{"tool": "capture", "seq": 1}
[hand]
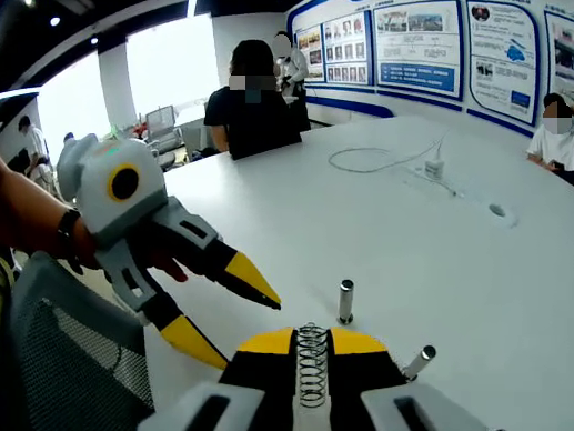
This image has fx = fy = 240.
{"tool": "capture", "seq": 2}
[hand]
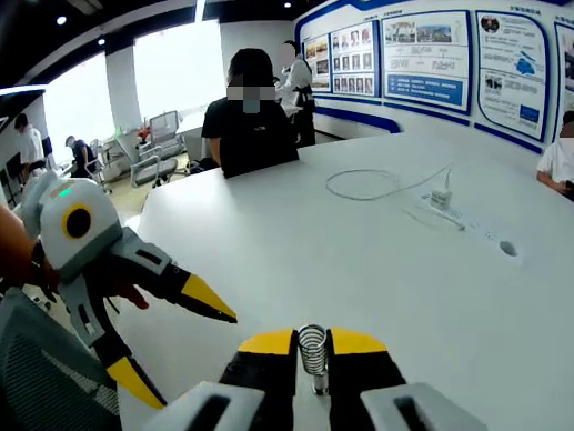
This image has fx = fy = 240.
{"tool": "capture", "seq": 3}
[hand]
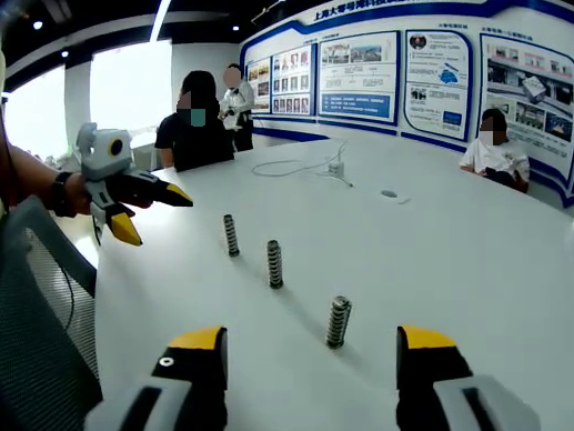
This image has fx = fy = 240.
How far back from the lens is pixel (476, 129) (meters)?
About 1.40 meters
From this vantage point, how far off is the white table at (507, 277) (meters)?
About 0.22 meters
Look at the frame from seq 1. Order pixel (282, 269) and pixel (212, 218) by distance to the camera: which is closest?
Pixel (282, 269)
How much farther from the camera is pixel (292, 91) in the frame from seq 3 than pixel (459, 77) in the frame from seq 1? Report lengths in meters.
1.81 meters
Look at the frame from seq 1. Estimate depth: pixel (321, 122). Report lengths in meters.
About 4.09 meters
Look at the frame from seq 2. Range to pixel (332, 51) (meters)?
About 3.01 meters
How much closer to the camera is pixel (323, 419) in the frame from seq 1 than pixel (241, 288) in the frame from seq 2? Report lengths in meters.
0.15 meters
